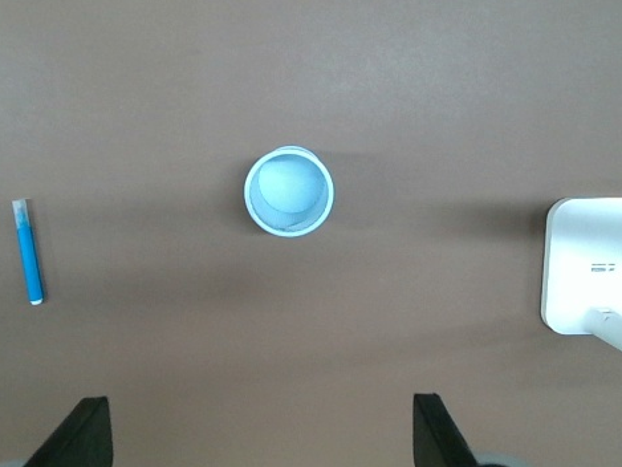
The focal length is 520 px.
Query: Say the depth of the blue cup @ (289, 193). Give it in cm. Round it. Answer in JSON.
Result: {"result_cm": 60}
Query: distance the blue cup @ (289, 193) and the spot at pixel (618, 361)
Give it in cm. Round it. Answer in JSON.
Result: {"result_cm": 47}
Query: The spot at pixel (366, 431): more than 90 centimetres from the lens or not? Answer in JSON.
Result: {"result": false}
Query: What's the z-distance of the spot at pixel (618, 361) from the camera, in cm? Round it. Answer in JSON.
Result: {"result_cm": 66}
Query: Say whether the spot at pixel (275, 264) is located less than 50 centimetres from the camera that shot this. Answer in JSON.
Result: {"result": false}
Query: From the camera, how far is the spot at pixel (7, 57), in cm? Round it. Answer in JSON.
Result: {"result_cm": 57}
